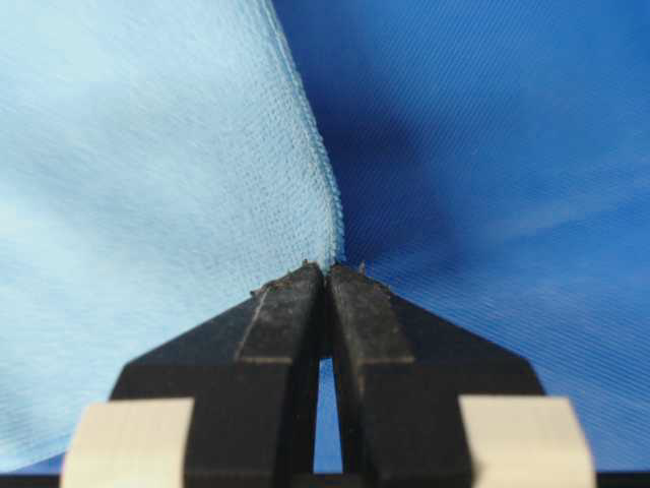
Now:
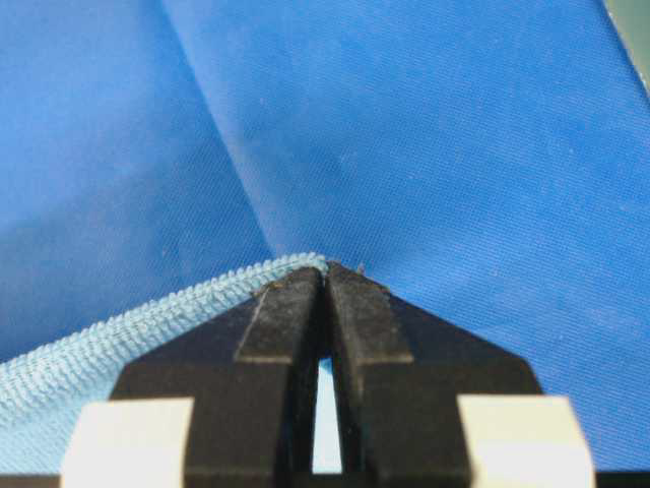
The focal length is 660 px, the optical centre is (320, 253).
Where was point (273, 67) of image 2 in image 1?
out of view
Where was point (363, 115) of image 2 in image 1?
out of view
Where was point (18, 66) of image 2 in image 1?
out of view
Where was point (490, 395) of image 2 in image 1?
on the gripper
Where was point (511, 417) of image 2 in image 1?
on the gripper
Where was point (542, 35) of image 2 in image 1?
out of view
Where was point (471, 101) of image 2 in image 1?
out of view
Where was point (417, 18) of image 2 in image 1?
out of view
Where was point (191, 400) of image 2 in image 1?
on the gripper
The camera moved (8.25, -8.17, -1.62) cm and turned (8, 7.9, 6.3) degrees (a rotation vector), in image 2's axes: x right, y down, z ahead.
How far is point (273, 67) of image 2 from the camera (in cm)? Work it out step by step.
Same point in image 1: out of view, so can't triangulate
Depth by eye ≈ 27.2 cm
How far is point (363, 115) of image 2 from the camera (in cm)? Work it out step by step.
Same point in image 1: out of view, so can't triangulate
Depth by eye ≈ 27.0 cm
